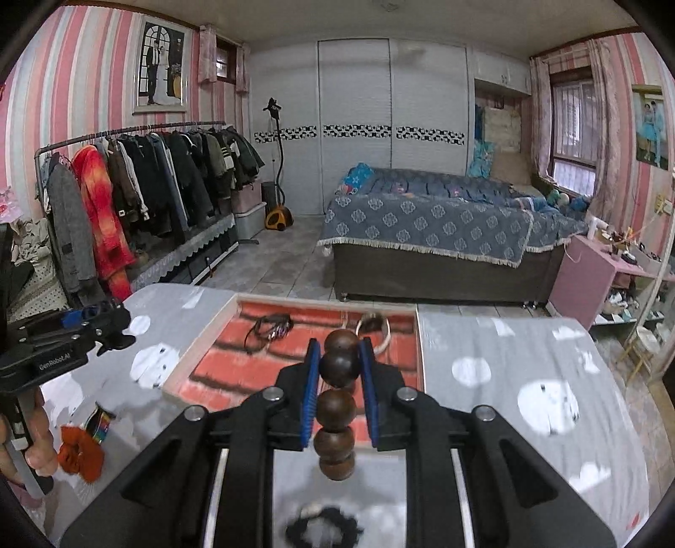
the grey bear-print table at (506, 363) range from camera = 0.32 metres.
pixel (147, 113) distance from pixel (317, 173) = 2.34 metres.
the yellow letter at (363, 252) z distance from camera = Can't see any yellow letter.
